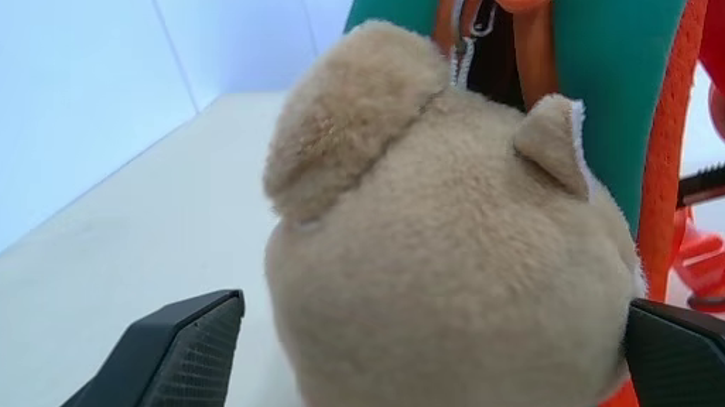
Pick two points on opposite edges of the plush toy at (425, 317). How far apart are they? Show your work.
Actual span ≈ 6.7 cm
Edges: (283, 346), (642, 275)
Span in pixels = √((642 - 283)² + (346 - 275)²) = 366 px
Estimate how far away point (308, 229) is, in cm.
10.0
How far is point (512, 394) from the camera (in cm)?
9.5
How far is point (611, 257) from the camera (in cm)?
9.5
